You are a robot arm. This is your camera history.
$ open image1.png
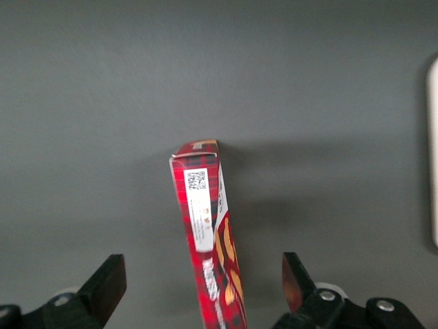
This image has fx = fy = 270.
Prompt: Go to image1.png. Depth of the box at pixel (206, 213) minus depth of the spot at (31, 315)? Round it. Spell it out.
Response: twelve centimetres

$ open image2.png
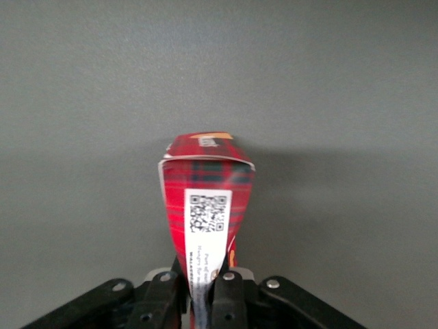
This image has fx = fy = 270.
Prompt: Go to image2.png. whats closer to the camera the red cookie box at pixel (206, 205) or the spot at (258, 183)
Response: the red cookie box at pixel (206, 205)

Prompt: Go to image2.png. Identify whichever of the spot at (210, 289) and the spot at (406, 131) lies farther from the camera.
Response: the spot at (406, 131)

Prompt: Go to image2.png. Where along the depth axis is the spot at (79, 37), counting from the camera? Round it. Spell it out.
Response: twenty-one centimetres

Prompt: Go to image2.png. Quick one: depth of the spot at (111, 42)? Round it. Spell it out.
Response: twenty-one centimetres

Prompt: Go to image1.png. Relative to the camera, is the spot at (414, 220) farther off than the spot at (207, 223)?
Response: yes

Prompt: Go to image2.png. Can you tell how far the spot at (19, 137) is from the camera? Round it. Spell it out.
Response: twenty-three centimetres

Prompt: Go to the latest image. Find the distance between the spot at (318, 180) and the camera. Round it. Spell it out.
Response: twenty-three centimetres

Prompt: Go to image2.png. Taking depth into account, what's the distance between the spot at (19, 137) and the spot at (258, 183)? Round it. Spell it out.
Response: twenty-one centimetres

